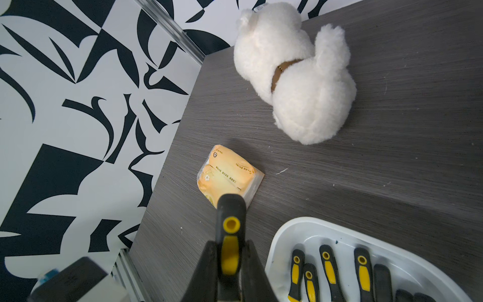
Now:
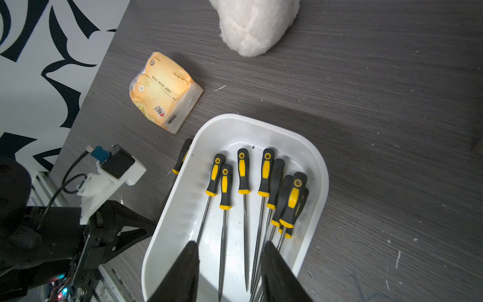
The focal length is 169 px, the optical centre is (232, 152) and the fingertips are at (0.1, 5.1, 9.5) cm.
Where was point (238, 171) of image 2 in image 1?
[324, 274]
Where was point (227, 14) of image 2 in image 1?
[288, 117]
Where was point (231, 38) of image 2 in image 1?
[292, 134]
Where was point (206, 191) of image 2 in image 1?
[288, 297]
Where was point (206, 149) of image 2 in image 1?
[282, 248]
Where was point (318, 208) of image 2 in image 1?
out of view
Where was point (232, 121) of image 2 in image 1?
[311, 224]
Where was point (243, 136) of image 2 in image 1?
[323, 232]
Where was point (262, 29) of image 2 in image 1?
[327, 126]
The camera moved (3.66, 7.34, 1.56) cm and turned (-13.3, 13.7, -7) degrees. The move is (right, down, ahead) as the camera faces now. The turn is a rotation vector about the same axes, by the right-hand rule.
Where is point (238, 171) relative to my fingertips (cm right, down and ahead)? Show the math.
In image 1: (324, 274)
Lens distortion: small, but non-square pixels can throw off triangulation
Depth ≈ 25.8 cm
Right of the camera ≈ 0.8 cm
Down from the camera ≈ 2.8 cm
From the fingertips = (right, down, depth) - fingertips = (0.8, 2.8, 25.8) - (0.1, 5.1, 9.5) = (0.7, -2.3, 16.3) cm
Between the fingers? no
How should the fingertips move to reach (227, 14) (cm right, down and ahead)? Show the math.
In image 1: (288, 117)
Lens distortion: small, but non-square pixels can throw off triangulation
Depth ≈ 21.6 cm
Right of the camera ≈ -0.6 cm
Down from the camera ≈ -16.5 cm
From the fingertips = (right, down, depth) - fingertips = (-0.6, -16.5, 21.6) - (0.1, 5.1, 9.5) = (-0.7, -21.6, 12.1) cm
Between the fingers? no
